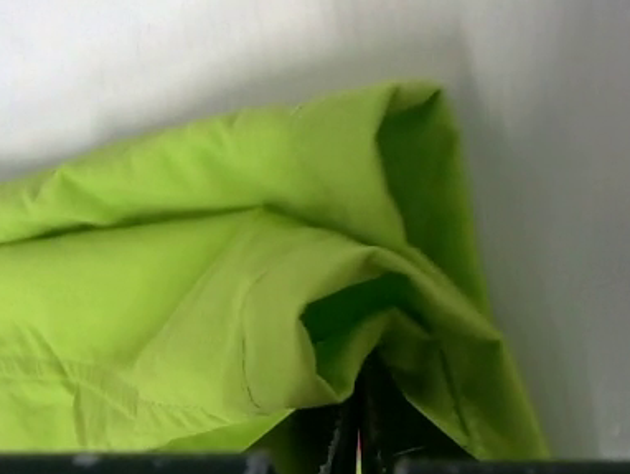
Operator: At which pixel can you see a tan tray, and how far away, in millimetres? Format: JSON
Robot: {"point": null, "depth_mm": null}
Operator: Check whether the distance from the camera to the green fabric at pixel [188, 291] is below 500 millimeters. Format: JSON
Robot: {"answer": true}
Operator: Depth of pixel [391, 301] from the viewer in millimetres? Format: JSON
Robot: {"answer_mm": 143}
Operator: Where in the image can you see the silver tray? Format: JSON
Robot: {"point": null}
